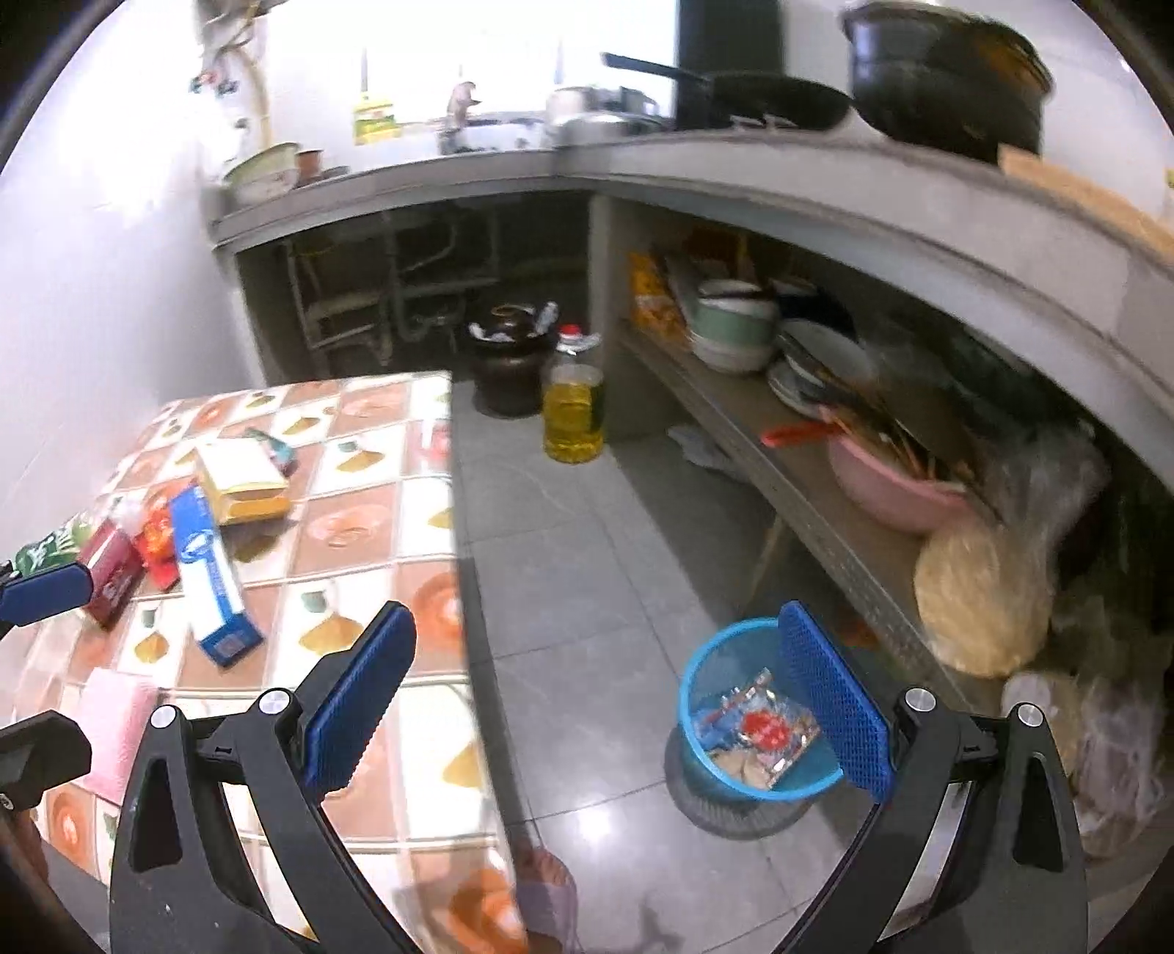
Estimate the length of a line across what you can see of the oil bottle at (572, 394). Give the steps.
Physical span ≈ 14.3 cm
Edges: (544, 394), (602, 394)
Span in pixels = 602 - 544 = 58 px
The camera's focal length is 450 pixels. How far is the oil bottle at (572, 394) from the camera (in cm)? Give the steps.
Distance from the camera = focal length · physical span / span in pixels = 450 · 14.3 / 58 = 110.9 cm
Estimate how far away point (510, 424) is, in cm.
130.4
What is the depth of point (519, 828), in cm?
50.8
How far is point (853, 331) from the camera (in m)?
0.846
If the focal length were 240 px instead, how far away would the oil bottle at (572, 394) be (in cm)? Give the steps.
Distance from the camera = focal length · physical span / span in pixels = 240 · 14.3 / 58 = 59.2 cm
